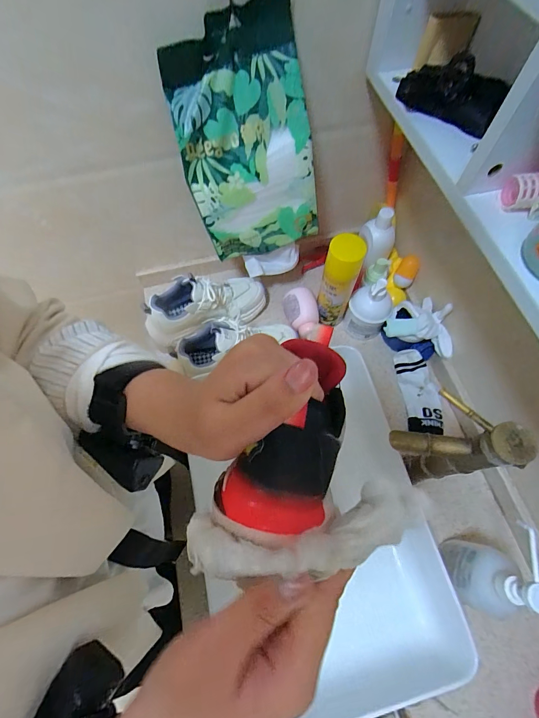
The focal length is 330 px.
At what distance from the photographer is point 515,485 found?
0.564 metres

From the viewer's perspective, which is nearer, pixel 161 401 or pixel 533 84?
pixel 161 401

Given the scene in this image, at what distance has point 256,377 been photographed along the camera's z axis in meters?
0.177

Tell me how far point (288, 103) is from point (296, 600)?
0.558m

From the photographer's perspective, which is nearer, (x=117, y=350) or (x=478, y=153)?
(x=117, y=350)

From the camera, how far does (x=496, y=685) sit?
1.601 ft

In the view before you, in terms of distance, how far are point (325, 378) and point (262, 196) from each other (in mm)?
413

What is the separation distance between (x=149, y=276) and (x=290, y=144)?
43.2cm

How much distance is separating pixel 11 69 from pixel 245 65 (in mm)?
297

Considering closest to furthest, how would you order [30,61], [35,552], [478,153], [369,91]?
[35,552] < [478,153] < [30,61] < [369,91]

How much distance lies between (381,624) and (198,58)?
798 mm

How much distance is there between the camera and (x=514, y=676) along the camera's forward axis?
1.607 ft

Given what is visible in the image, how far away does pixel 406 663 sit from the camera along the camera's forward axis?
43.8 cm

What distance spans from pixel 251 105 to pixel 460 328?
1.659 ft

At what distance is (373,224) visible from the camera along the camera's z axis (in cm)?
64.2

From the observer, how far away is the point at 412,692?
41.3 centimetres

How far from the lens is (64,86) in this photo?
1.464 ft

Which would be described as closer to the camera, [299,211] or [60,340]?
[60,340]

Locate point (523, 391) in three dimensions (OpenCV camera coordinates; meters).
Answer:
(0.428, 0.055, 0.555)

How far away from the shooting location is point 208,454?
0.674ft

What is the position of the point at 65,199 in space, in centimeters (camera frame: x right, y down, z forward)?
(-34.9, -27.3, 56.3)

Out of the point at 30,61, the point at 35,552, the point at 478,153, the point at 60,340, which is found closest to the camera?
the point at 35,552

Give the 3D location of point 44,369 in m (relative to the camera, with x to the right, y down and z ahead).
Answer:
(-0.171, 0.008, 0.250)
